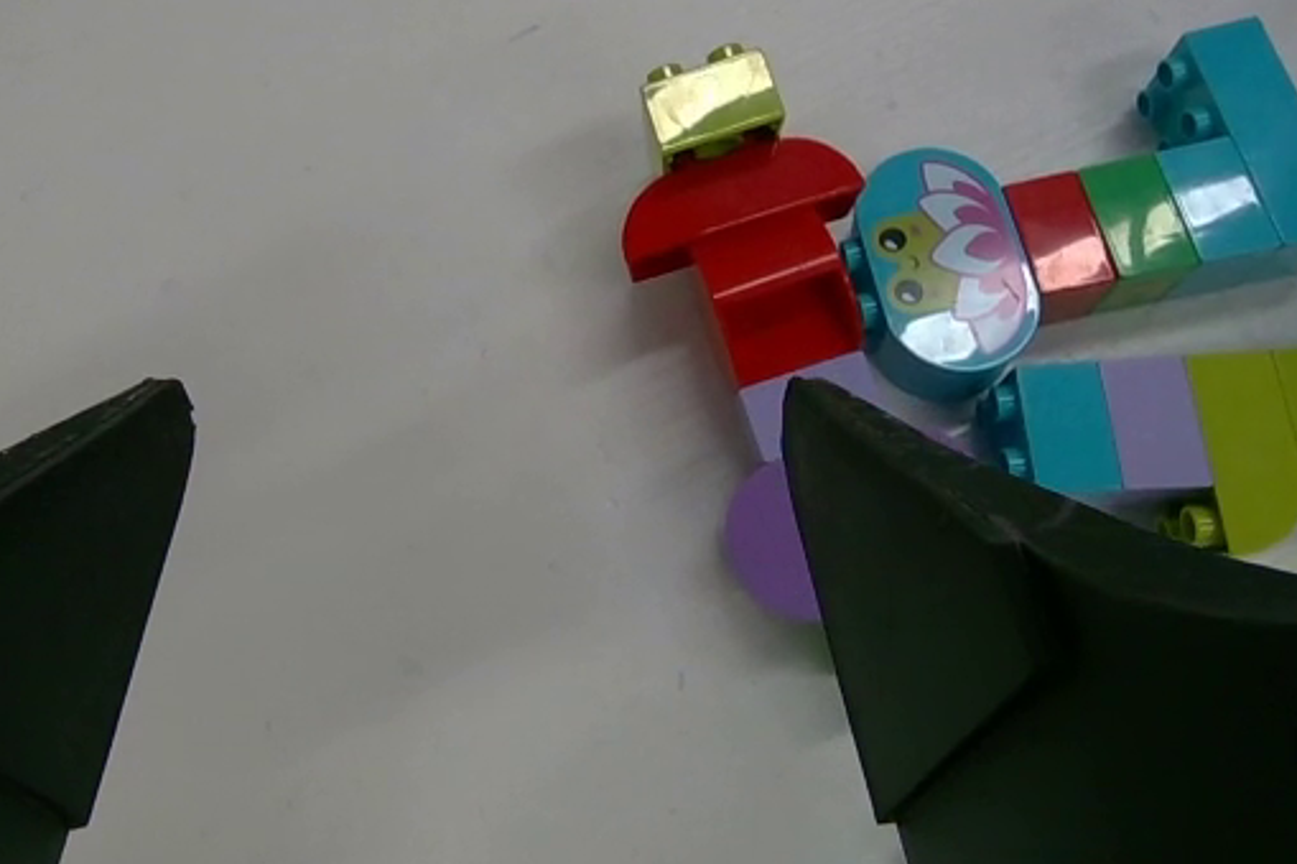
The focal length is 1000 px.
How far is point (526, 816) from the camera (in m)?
0.26
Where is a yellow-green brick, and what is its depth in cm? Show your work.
Position in the image: (1260, 480)
Edges: (1232, 354), (1274, 541)
Size in pixels = sqrt((1274 - 1232)^2 + (541 - 354)^2) = 192 px
Actual size ≈ 4.3 cm
Depth = focal length * actual size / size in pixels = 1000 * 4.3 / 192 = 22.4 cm
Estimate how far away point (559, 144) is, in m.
0.33
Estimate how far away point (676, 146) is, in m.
0.24
